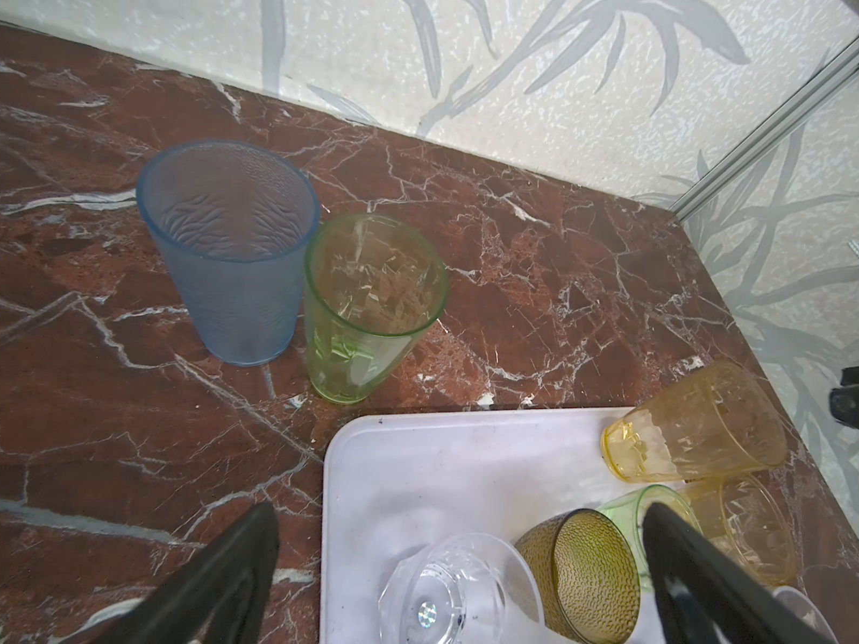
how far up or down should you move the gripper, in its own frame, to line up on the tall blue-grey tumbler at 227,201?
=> up 46 mm
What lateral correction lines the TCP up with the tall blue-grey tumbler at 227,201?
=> left 154 mm
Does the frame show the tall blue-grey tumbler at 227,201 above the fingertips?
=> yes
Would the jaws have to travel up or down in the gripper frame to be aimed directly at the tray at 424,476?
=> down
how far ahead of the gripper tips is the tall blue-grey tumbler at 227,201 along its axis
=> 182 mm
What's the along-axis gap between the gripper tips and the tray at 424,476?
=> 152 mm
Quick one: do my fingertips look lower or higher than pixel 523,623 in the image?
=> higher
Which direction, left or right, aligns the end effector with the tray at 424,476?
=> left
